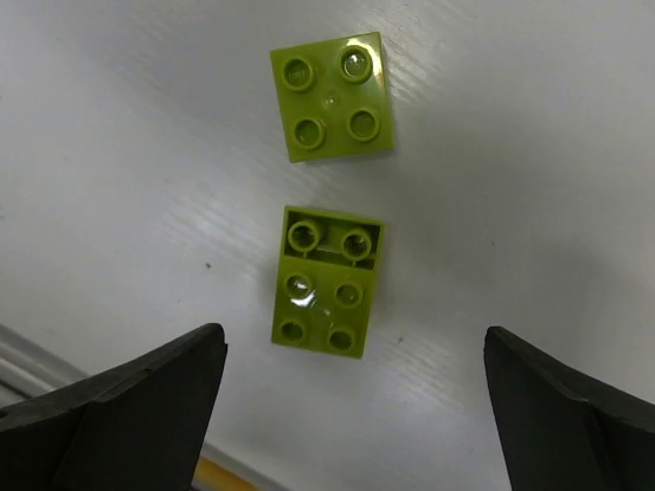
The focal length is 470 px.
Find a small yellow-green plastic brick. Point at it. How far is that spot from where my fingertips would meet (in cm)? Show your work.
Where the fingertips would meet: at (352, 336), depth ≈ 14.9 cm
Small yellow-green plastic brick: at (332, 91), depth ≈ 13.1 cm
Forward = object depth − fingertip depth = 13.1 − 14.9 = -1.8 cm
Right of the fingertips ≈ -0.5 cm
Down from the fingertips ≈ -7.1 cm
Distance = √(forward² + right² + down²) = √((-1.8)² + (-0.5)² + (-7.1)²) = 7.3 cm
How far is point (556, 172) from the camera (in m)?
0.150
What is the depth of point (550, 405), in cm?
9.4
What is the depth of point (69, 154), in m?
0.161
